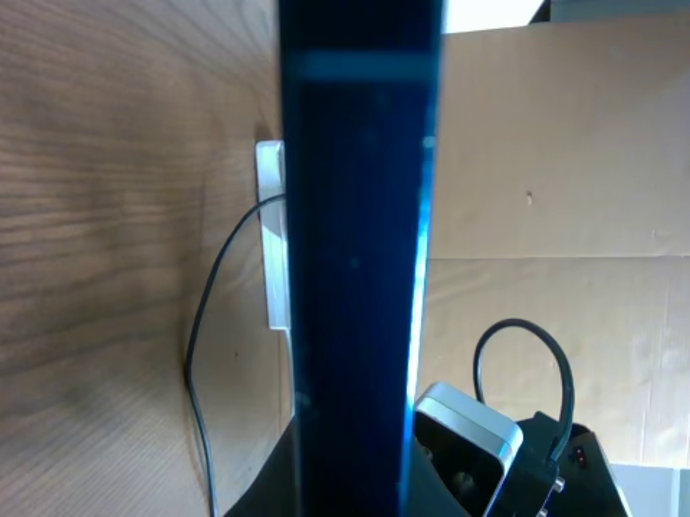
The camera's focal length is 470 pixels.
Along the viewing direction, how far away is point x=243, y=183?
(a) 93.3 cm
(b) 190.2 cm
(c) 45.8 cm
(c) 45.8 cm
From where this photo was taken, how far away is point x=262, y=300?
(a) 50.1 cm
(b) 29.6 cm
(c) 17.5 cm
(a) 50.1 cm
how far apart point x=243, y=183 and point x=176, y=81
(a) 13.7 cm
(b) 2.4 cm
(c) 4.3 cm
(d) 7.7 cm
(a) 13.7 cm
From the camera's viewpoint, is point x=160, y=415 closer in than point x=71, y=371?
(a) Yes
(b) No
(b) No
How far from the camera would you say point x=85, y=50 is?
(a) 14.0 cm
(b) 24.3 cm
(b) 24.3 cm
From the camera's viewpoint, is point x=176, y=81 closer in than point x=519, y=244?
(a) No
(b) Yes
(b) Yes
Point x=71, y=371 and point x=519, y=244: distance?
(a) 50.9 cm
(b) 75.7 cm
(b) 75.7 cm
